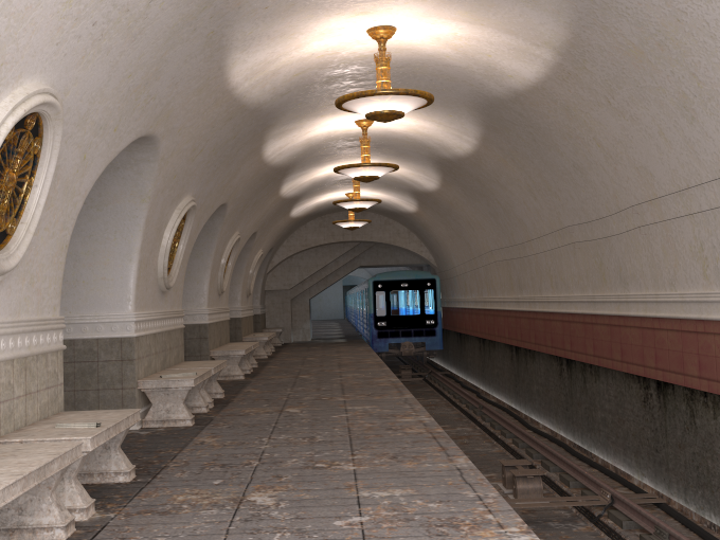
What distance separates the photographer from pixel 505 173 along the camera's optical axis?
14.3 meters

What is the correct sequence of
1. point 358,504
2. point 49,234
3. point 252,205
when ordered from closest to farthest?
point 358,504
point 49,234
point 252,205

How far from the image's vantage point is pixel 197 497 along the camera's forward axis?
20.7 ft

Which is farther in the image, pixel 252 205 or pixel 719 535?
pixel 252 205

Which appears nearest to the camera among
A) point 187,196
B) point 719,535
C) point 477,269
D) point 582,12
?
point 582,12

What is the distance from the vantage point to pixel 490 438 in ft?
52.3

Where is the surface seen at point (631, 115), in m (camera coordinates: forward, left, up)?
(8.89, -2.57, 1.46)

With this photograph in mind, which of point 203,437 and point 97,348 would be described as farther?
point 97,348

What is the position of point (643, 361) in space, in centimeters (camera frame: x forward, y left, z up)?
(1070, -318, -103)

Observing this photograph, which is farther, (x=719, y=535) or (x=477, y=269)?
(x=477, y=269)

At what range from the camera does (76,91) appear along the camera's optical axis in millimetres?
6201

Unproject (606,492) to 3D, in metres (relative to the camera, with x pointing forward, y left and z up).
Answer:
(10.07, -2.59, -2.35)

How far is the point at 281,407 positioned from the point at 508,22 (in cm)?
544

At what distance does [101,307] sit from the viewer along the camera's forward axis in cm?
995

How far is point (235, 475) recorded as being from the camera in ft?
23.1

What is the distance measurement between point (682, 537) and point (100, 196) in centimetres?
635

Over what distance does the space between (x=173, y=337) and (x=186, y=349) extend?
3613mm

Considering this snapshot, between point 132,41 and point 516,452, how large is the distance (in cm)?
958

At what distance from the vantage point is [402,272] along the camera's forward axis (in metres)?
28.3

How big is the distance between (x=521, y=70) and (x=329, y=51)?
205cm

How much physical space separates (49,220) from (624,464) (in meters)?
8.10

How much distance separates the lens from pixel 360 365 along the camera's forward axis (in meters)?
18.3

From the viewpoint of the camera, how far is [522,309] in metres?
17.0
